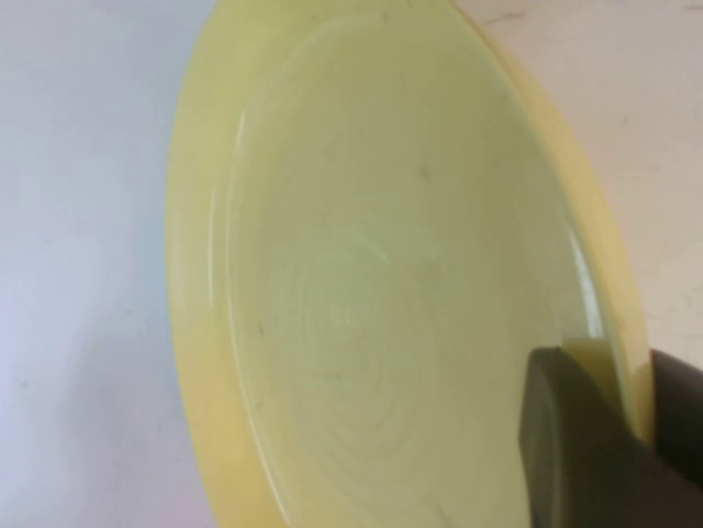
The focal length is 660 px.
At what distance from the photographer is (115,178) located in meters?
0.357

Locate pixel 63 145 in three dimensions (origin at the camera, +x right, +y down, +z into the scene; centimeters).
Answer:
(-15.8, -7.1, 37.9)

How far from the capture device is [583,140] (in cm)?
23.6

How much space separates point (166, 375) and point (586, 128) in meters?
0.224

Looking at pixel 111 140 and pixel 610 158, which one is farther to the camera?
pixel 111 140

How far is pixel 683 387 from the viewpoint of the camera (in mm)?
98

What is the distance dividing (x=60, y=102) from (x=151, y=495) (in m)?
0.223

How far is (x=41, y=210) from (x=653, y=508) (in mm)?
385

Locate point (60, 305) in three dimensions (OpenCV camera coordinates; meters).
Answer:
(-0.158, 0.019, 0.375)

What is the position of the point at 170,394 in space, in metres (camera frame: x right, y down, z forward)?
(-0.085, 0.061, 0.331)

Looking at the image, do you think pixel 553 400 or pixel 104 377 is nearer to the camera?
pixel 553 400

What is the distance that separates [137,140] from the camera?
35.0 cm

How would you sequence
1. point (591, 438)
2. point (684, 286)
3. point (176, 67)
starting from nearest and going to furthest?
point (591, 438)
point (684, 286)
point (176, 67)

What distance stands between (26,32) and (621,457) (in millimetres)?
423

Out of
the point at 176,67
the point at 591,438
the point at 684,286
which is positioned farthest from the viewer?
the point at 176,67

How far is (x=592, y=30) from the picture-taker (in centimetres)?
23.8

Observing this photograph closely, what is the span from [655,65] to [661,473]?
0.192 metres

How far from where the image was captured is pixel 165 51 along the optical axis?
343 mm

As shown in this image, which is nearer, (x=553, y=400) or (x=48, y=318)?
(x=553, y=400)

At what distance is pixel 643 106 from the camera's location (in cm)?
22.7

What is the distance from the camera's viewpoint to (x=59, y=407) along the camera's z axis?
37.2cm

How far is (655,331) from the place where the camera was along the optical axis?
0.222 meters

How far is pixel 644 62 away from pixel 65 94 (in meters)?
0.302
